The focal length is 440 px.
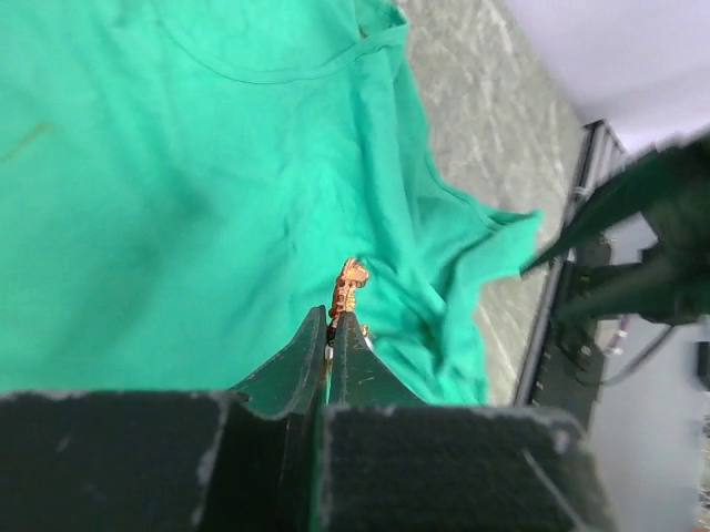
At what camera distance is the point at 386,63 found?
35.3 cm

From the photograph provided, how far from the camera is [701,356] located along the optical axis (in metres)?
0.788

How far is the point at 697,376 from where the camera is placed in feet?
2.554

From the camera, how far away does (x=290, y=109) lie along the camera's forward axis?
324 mm

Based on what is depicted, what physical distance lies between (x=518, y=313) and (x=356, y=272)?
0.366 metres

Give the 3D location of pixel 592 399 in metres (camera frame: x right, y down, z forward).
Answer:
(0.299, 0.163, 0.537)

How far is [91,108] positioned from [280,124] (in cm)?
12.2

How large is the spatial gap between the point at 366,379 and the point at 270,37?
314 mm

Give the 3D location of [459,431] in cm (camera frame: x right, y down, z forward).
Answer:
(0.8, 1.2, 3.2)

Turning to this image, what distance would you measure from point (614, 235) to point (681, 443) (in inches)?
14.69

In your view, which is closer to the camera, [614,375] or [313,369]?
[313,369]

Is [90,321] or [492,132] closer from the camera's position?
[90,321]

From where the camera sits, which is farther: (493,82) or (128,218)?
(493,82)

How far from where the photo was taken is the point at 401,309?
35.8cm

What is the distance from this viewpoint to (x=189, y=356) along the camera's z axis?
252 mm

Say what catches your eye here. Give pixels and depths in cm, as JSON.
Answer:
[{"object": "shirt", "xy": [179, 188], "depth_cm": 26.6}, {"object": "brooch", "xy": [352, 283], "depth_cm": 15.2}]

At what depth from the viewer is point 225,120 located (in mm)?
292

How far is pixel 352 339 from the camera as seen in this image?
113 millimetres
